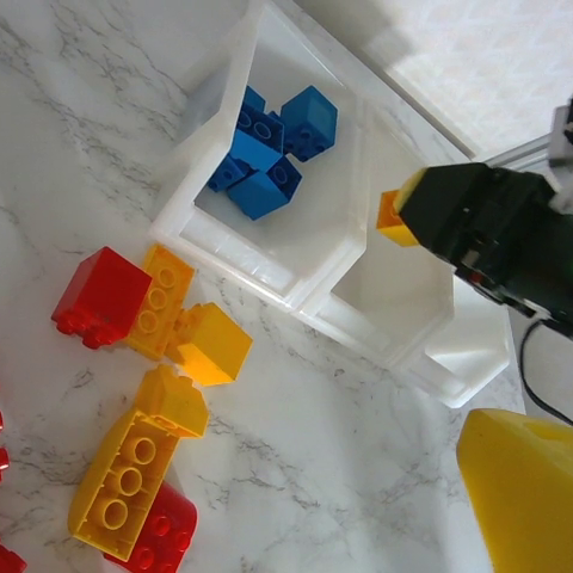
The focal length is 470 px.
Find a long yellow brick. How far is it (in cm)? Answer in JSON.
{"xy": [140, 467], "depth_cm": 23.9}
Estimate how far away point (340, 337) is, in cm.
35.4
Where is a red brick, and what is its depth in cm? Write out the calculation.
Location: (102, 296)
Edge pixels: (82, 338), (125, 259)
Apparent size = √((125 - 82)² + (338 - 259)²) = 90 px
Actual size ≈ 4.8 cm
Distance = focal length · actual size / apparent size = 470 · 4.8 / 90 = 25.1 cm
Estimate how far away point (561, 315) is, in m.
0.253
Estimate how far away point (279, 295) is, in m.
0.316
